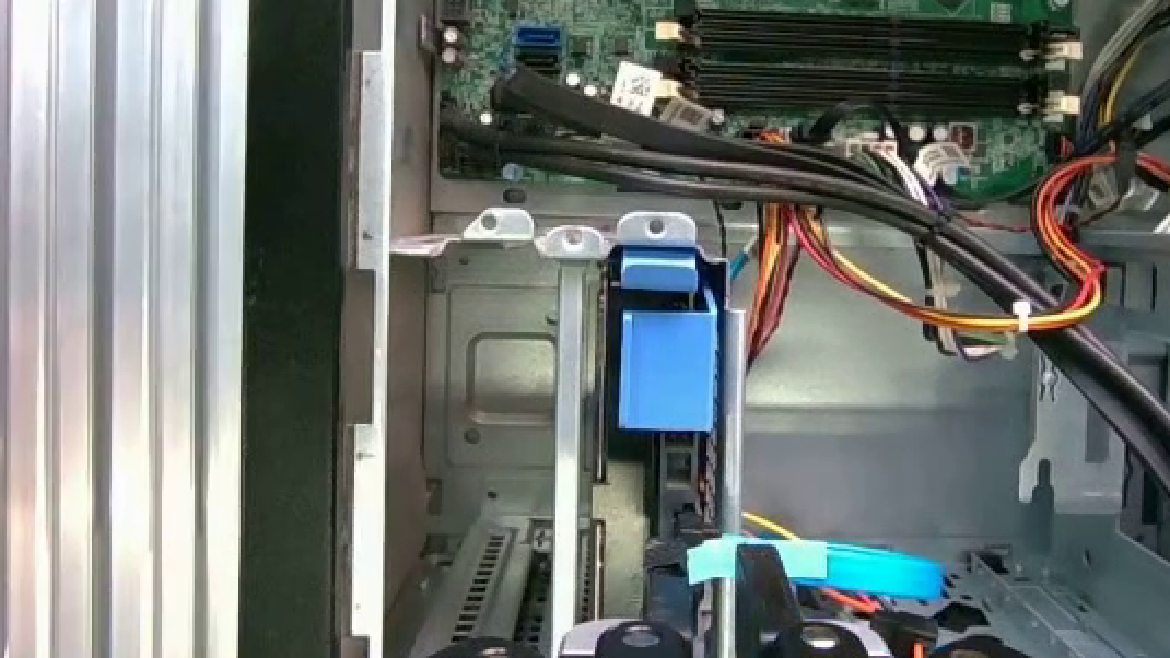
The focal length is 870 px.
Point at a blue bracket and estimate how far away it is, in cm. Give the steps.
Pixel: (668, 390)
Opposite edges: (669, 250), (669, 429)
Apparent size = 429 - 250 = 179 px
True size ≈ 3.9 cm
Depth = focal length * true size / apparent size = 870 * 3.9 / 179 = 19.0 cm
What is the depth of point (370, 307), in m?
0.176
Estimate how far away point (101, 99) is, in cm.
33.5
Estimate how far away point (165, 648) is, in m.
0.340
